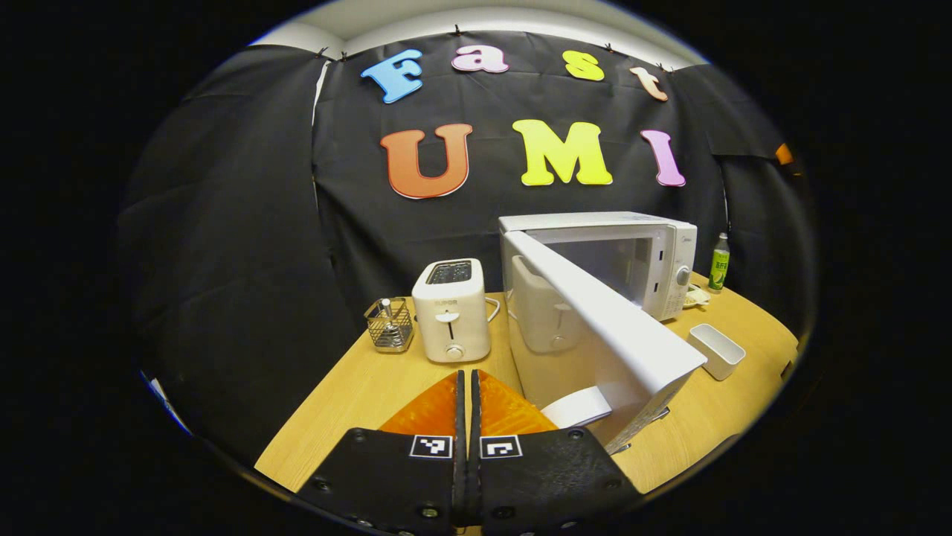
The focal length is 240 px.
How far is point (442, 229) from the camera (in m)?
0.739
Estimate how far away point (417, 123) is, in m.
0.649
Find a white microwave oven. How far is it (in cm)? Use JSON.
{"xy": [639, 246], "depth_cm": 41.0}
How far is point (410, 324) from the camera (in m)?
0.482
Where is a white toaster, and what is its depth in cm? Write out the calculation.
Position in the image: (450, 309)
Opposite edges: (415, 316), (486, 307)
Size in pixels = sqrt((486 - 415)^2 + (316 - 307)^2) = 72 px
Physical size: about 11.5 cm
Distance = focal length * physical size / size in pixels = 240 * 11.5 / 72 = 38.3 cm
